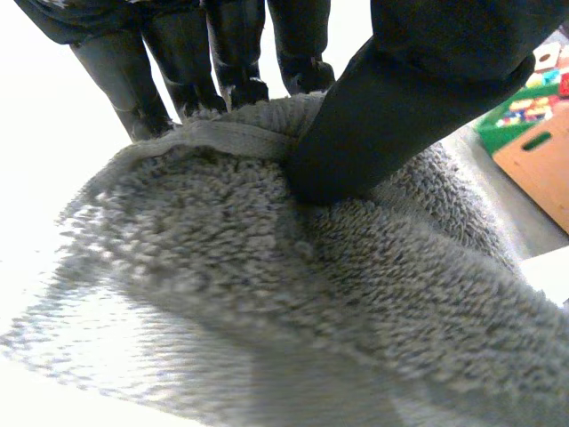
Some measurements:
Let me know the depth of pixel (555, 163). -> 1027 mm
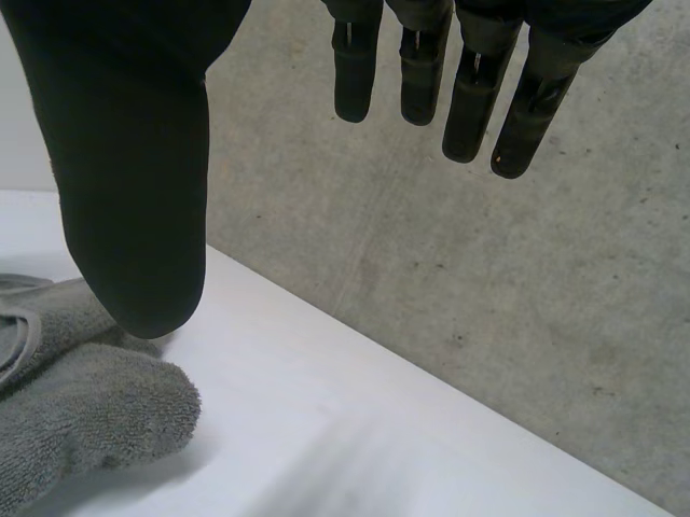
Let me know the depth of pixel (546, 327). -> 625 mm
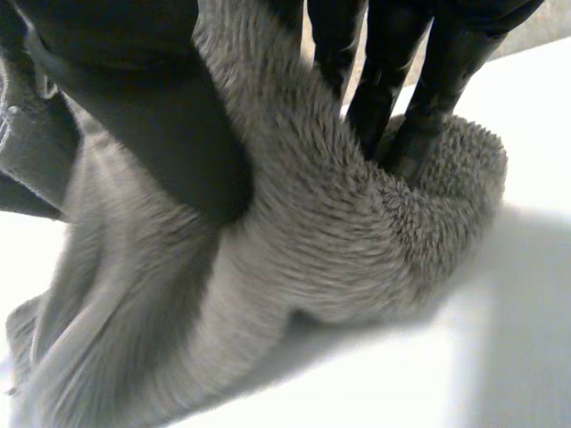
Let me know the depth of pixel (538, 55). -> 423 mm
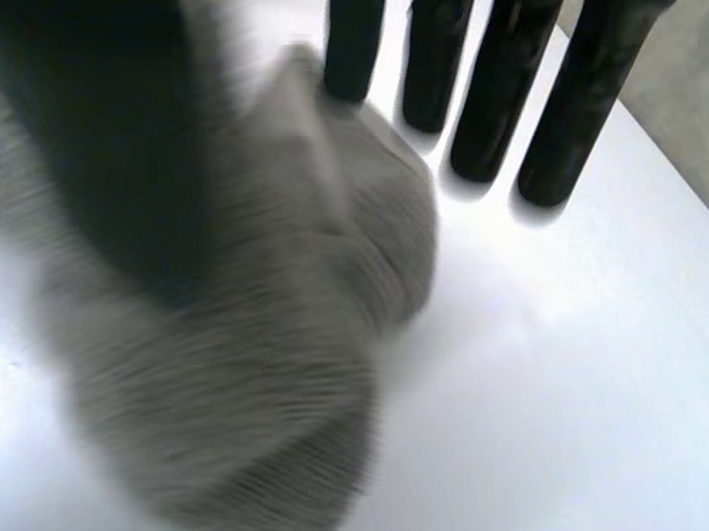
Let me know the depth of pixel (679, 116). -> 575 mm
